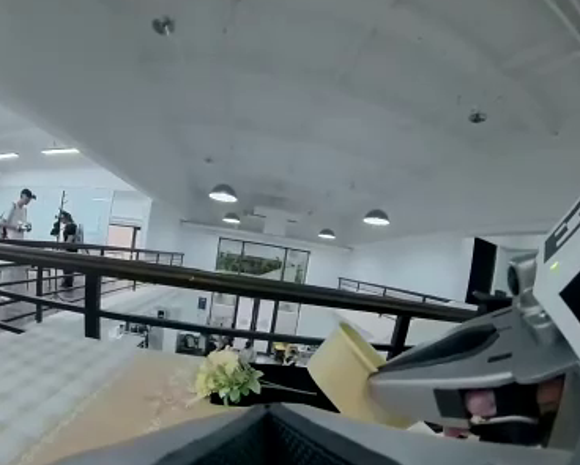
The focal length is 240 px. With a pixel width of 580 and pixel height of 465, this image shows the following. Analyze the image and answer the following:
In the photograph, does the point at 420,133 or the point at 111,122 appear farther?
the point at 420,133

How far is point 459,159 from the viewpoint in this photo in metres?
4.014

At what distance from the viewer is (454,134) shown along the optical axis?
3498 mm

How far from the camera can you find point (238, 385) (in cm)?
44.6

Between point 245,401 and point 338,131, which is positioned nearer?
point 245,401

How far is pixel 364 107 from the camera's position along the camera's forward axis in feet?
11.615

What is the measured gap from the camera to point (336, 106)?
3.620 metres

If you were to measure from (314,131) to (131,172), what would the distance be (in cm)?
328.3

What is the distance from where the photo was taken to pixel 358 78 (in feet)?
9.899

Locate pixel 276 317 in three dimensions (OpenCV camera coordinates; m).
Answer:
(-0.433, 2.923, 7.840)

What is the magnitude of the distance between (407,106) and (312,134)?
5.494ft

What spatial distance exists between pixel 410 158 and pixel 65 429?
5275 millimetres

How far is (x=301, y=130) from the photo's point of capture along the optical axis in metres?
4.280

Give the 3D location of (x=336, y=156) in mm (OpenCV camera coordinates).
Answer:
(944, -1548, 4921)

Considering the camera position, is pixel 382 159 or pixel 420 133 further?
pixel 382 159

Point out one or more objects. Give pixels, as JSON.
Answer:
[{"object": "container", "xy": [341, 361]}]

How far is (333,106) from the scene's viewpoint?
142.56 inches

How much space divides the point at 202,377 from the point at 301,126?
14.377 ft
